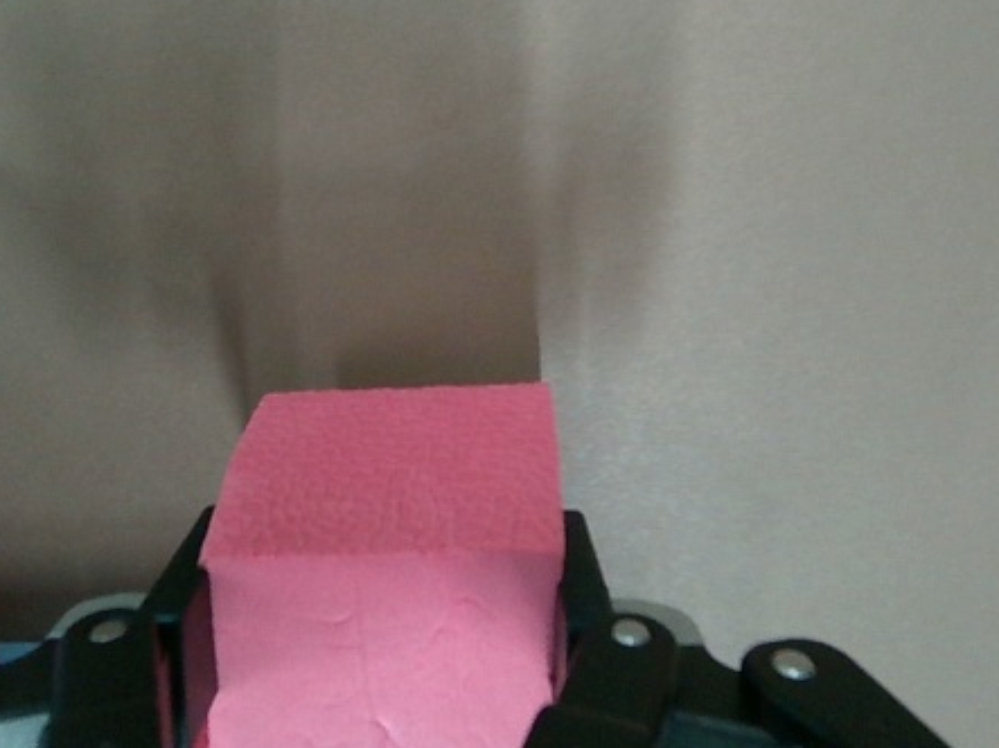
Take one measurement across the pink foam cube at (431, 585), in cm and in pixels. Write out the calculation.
Real size ≈ 5.1 cm
Endpoints: (213, 585), (555, 585)
Size in pixels = 555 - 213 = 342 px
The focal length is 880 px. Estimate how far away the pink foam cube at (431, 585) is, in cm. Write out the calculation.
Distance = focal length * real size / size in pixels = 880 * 5.1 / 342 = 13.1 cm
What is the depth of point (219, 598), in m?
0.131
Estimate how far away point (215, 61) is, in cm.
17.9
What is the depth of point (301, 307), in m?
0.191
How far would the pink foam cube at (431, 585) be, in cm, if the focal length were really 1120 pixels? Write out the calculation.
Distance = focal length * real size / size in pixels = 1120 * 5.1 / 342 = 16.7 cm
